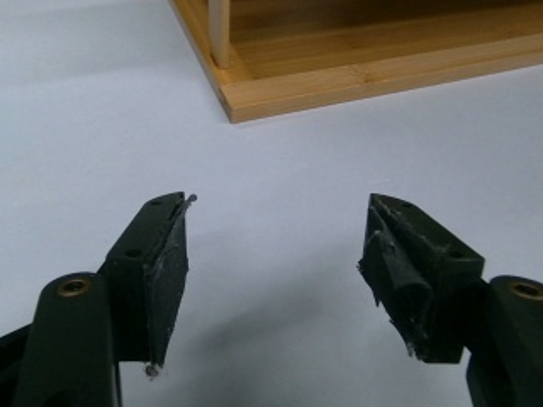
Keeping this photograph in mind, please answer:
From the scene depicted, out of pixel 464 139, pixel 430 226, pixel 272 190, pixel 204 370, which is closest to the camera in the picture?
pixel 430 226

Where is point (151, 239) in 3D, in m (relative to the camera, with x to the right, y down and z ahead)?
(-0.025, 0.008, 0.075)

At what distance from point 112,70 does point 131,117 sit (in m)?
0.05

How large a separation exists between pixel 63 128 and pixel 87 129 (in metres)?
0.01

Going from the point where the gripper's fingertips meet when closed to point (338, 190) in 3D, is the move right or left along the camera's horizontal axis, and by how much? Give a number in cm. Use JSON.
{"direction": "right", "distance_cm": 2.8}

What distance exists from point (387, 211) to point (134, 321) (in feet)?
0.21

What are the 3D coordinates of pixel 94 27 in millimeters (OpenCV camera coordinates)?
(-118, -117, 237)

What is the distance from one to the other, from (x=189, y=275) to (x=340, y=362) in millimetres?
59

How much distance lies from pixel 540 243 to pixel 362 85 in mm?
112

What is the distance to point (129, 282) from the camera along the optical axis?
6.8 centimetres

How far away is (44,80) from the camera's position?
0.649 ft

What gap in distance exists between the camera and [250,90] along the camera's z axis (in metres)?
0.19

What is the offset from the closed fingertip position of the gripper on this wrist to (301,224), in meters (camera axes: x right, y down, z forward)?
(0.010, 0.001, 0.038)

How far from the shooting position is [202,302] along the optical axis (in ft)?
0.42

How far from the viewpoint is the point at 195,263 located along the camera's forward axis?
13.7cm

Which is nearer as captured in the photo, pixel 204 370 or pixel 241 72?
pixel 204 370

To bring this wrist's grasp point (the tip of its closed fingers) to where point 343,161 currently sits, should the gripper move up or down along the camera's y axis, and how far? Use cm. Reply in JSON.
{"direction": "up", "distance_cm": 2.7}

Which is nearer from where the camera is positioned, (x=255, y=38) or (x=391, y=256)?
(x=391, y=256)

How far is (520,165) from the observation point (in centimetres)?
18.8

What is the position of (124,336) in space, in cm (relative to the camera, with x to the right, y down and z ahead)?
(-2.9, 2.6, 7.1)

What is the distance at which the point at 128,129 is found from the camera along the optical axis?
17.9cm

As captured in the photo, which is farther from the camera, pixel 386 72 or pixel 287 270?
pixel 386 72

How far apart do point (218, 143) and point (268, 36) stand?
0.10 meters

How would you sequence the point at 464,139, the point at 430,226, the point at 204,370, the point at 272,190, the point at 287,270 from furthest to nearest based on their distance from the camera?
the point at 464,139 → the point at 272,190 → the point at 287,270 → the point at 204,370 → the point at 430,226

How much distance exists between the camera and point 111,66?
0.21 metres

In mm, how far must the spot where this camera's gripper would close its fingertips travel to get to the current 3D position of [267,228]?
36

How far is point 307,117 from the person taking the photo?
196 millimetres
